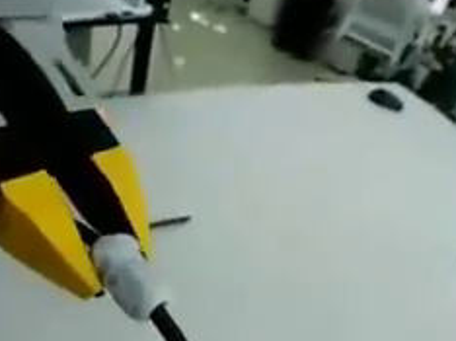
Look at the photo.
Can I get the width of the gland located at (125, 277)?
18 mm

